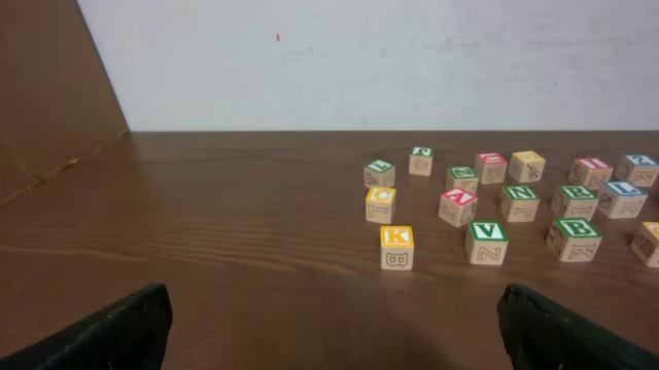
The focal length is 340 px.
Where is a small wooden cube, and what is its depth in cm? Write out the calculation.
Location: (575, 236)
Edges: (574, 218), (574, 261)
Span in pixels = 261 - 218 = 43 px
Actual span ≈ 4.1 cm
Depth = focal length × actual span / span in pixels = 340 × 4.1 / 43 = 32.4 cm
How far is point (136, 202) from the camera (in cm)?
45.7
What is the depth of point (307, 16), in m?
0.535
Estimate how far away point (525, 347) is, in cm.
8.0
